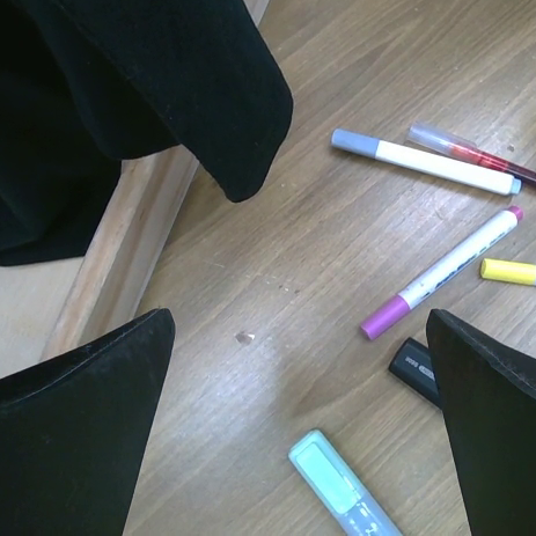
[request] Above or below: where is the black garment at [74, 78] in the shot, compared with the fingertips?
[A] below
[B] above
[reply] B
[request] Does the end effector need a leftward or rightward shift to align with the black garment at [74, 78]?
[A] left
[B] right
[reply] A
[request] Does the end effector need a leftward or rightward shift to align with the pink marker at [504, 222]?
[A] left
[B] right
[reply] B
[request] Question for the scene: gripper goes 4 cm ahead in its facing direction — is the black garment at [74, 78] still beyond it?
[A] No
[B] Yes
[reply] B
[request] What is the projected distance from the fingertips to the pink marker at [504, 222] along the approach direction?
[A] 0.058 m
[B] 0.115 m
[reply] B
